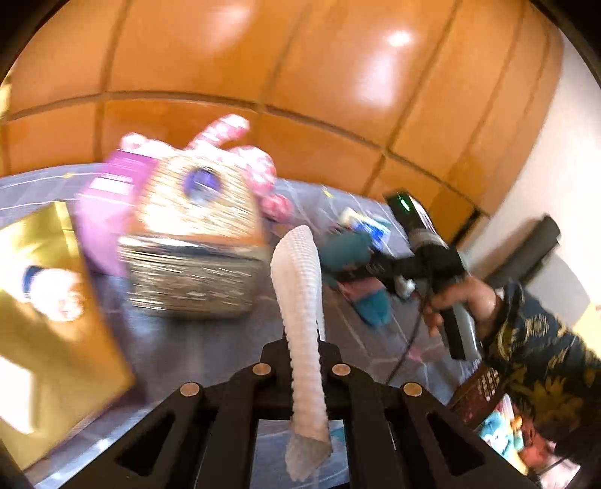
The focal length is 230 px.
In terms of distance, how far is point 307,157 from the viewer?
21.96 inches

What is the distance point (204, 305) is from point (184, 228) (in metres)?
0.08

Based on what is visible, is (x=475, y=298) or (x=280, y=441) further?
(x=475, y=298)

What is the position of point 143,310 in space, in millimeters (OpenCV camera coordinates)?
(-144, 45, 175)

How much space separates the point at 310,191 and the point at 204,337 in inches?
17.41

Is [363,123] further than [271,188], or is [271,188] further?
[363,123]

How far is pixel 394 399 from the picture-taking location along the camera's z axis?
6.3cm

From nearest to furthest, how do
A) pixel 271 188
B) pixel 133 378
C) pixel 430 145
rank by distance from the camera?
pixel 133 378, pixel 271 188, pixel 430 145

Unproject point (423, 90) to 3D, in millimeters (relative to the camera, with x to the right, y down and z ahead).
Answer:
(363, -501, 458)

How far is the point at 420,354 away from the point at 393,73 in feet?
2.12

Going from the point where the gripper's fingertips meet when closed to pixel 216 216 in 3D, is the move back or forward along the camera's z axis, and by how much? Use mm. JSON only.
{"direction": "forward", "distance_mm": 47}

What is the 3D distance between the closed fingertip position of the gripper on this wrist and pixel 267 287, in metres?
0.15

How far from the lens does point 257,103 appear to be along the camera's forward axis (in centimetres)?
42.0

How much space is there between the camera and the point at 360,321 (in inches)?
11.77

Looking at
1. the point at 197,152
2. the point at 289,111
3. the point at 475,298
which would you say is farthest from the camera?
the point at 289,111

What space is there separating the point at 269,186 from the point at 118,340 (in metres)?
0.28

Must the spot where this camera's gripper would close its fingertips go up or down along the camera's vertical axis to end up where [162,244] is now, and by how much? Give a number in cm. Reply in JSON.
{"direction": "up", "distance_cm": 4.7}

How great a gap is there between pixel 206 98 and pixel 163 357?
1.605ft

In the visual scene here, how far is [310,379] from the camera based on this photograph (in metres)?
0.07

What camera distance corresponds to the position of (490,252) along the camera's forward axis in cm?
112.8

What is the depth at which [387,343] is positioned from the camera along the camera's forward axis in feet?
0.94

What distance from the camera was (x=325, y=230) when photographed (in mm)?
443

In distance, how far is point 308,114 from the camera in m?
0.47

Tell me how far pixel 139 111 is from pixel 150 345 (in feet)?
1.57

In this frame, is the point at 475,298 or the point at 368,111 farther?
the point at 368,111

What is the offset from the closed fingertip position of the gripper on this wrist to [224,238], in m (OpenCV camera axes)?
(-0.056, -0.053, 0.036)

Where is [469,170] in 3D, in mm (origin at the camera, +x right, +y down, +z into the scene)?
(743, -399, 740)
